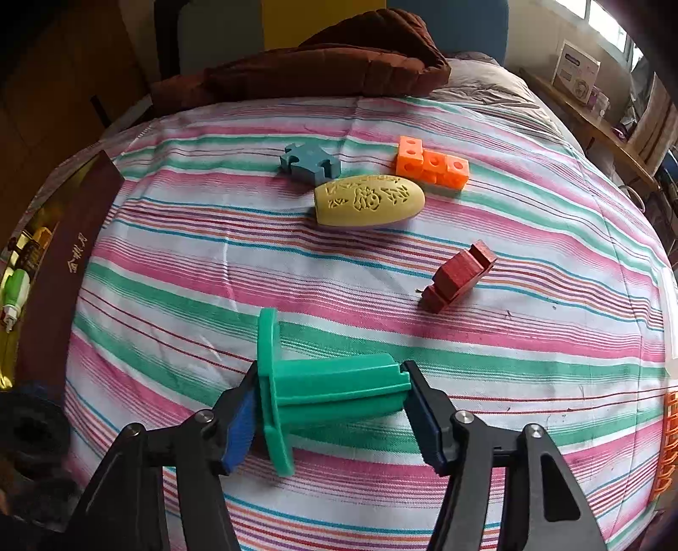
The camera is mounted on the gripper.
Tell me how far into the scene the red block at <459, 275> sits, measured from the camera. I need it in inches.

4.8in.

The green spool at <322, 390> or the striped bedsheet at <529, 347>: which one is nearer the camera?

The green spool.

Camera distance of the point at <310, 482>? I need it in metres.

0.104m.

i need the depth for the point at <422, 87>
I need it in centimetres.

21.8cm.

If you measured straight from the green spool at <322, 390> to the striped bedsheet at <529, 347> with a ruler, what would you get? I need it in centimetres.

13.4cm.

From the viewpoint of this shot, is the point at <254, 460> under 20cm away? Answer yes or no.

Yes.

